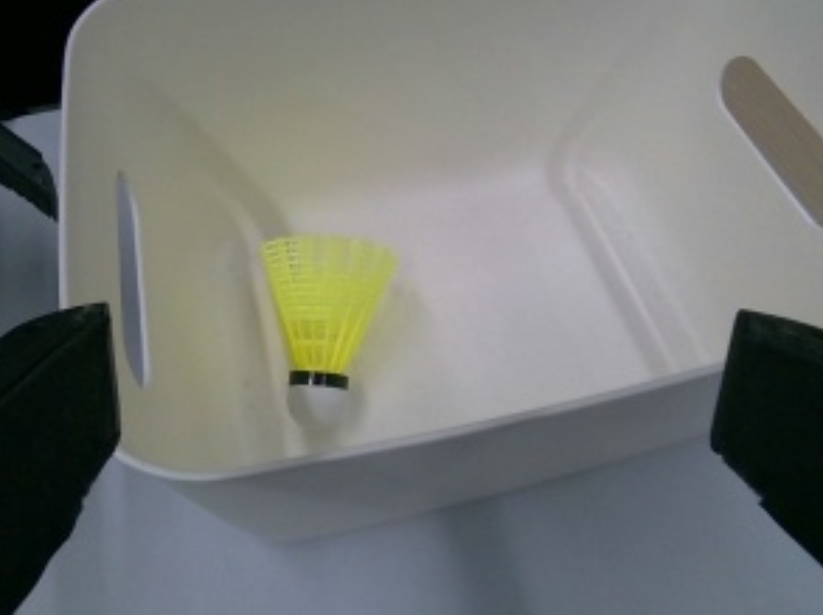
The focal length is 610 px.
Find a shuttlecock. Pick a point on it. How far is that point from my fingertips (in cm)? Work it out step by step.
Where the fingertips would meet: at (401, 313), depth ≈ 11.2 cm
Shuttlecock: at (327, 318), depth ≈ 26.5 cm
Forward = object depth − fingertip depth = 26.5 − 11.2 = 15.3 cm
Right of the fingertips ≈ -2.0 cm
Down from the fingertips ≈ 1.1 cm
Distance = √(forward² + right² + down²) = √(15.3² + (-2.0)² + 1.1²) = 15.5 cm
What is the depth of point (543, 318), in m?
0.305
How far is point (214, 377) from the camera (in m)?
0.273
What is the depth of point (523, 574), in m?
0.251
